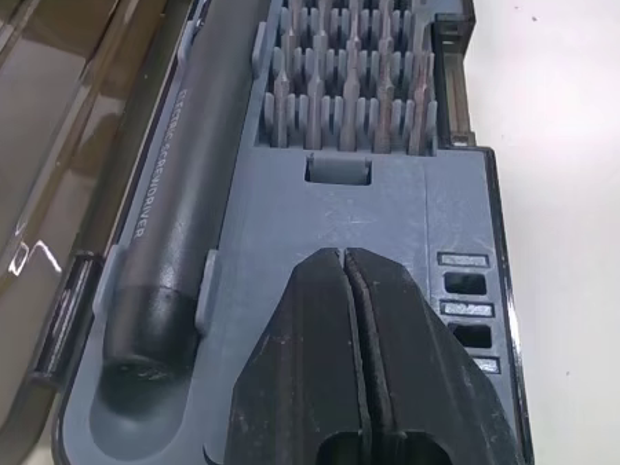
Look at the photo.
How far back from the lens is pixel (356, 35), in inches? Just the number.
5.6
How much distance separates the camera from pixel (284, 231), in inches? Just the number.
4.5
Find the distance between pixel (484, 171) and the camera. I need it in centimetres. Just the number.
12.3
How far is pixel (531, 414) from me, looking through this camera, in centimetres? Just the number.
11.0
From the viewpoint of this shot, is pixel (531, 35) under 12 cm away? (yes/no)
no
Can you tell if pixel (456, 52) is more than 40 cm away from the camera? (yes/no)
no
